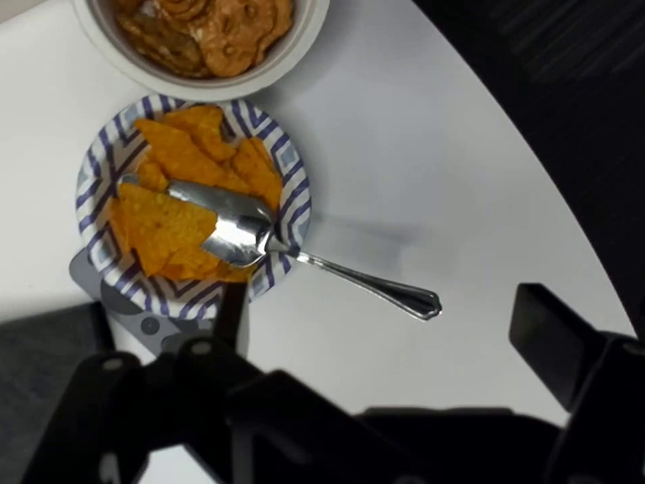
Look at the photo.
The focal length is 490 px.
Q: Work out how far the metal spoon at pixel (369, 279) is from the camera's viewpoint. (in metres) Format: JSON
A: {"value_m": 0.336}
Q: Estimate the distance that separates point (182, 33) and the metal spoon at pixel (369, 279). (in metres) Format: JSON
A: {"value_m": 0.206}
Q: Tell me the distance from the viewpoint to point (105, 87). (in metres) Format: JSON
A: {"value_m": 0.332}
Q: How far are point (38, 456) and point (287, 339) from each other (metres)? Format: JSON
A: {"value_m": 0.303}
